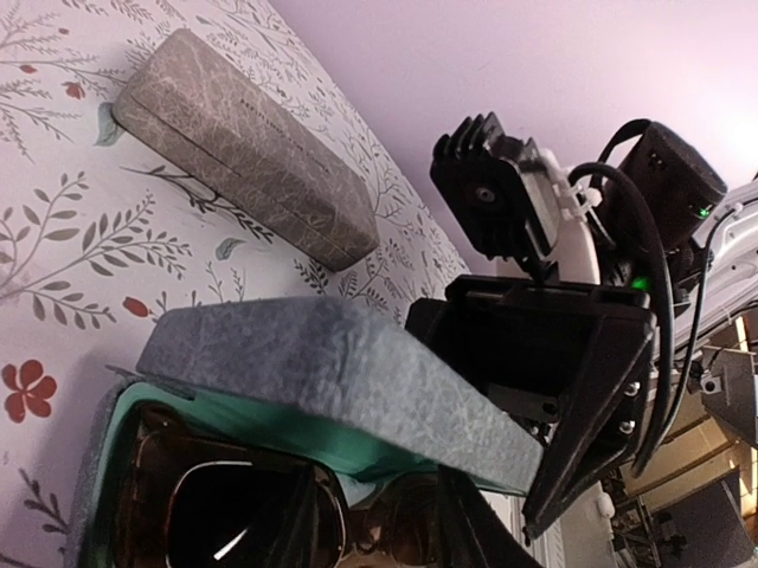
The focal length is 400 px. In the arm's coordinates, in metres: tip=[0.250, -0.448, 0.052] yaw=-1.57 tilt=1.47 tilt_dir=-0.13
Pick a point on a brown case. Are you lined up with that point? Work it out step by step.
Brown case: pixel (187, 103)
Where the gripper would land if it went straight down: (376, 482)
Gap right in the picture: about -0.105 m
Gap up in the picture: about 0.111 m
Picture right, in the arm's axes = (cos(yaw), sin(yaw)) = (cos(-1.57), sin(-1.57)) = (0.001, -1.000)
Picture up, in the arm's axes = (-sin(yaw), cos(yaw)) = (1.000, 0.001)
Move = gap right * picture right + gap up * picture up = -0.105 * (0.001, -1.000) + 0.111 * (1.000, 0.001) = (0.111, 0.105) m
Target = tip + move = (0.250, -0.448) + (0.111, 0.105) = (0.361, -0.343) m
Length of the move = sqrt(0.111^2 + 0.105^2) = 0.153 m
Lined up (within 0.02 m)? 0.153 >= 0.02, so no
